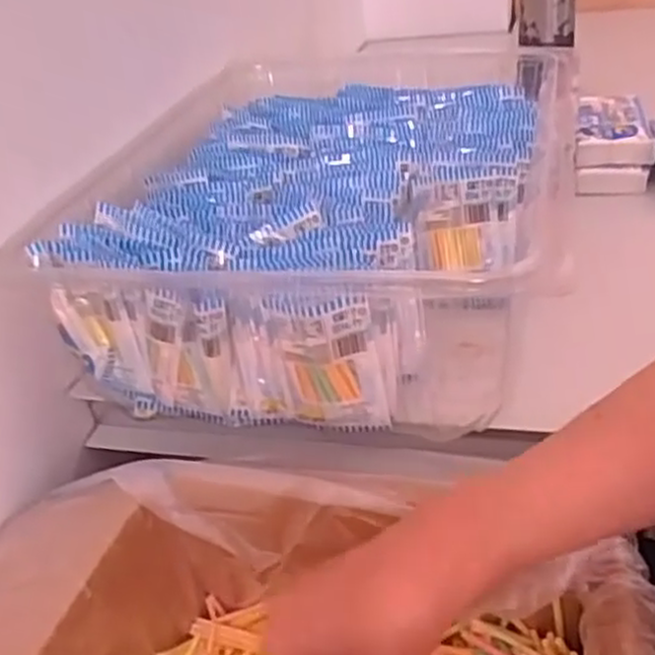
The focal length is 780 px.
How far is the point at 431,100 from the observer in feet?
2.377

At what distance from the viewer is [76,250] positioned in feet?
1.607

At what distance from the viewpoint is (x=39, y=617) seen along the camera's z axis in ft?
1.280

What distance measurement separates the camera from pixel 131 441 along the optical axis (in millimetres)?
595

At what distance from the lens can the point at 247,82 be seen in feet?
2.593

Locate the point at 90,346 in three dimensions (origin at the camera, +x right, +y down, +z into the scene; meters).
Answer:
(-0.152, 0.012, 0.503)

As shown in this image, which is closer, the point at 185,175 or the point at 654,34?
the point at 185,175

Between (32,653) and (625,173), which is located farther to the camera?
(625,173)

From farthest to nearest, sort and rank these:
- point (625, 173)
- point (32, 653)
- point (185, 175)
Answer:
point (625, 173) → point (185, 175) → point (32, 653)

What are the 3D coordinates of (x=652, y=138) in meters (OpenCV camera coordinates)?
(0.309, -0.180, 0.728)

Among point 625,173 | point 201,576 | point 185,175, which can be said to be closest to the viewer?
point 201,576

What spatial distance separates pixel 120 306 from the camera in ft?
1.567

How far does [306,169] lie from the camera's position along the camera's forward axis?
0.628m

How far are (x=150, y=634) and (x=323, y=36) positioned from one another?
3.943 ft

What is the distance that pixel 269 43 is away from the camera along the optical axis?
1382 mm

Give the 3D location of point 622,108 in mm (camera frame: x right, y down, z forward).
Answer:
(314, -233, 815)

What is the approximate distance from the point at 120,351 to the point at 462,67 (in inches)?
17.90

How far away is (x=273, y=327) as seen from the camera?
17.81 inches

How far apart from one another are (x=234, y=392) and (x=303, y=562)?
121 mm

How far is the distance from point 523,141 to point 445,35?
88.9cm

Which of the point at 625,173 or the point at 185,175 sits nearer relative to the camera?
the point at 185,175

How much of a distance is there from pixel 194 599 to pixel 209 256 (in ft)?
0.741

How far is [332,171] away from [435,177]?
0.269ft
